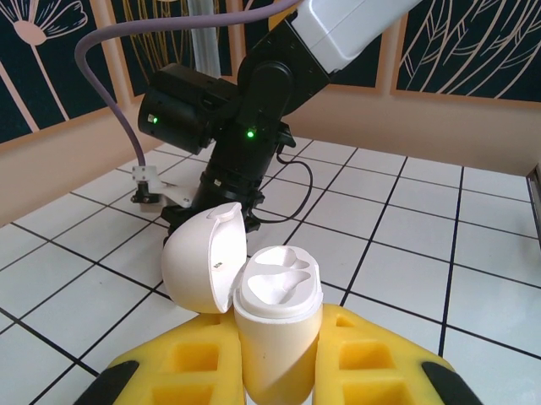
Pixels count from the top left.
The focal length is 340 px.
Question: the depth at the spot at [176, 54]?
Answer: around 75.1 centimeters

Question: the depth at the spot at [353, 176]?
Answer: around 59.9 centimeters

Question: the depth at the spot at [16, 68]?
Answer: around 48.4 centimeters

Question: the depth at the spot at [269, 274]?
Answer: around 7.9 centimeters

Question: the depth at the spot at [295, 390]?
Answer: around 7.8 centimeters

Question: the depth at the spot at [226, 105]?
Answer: around 28.2 centimeters

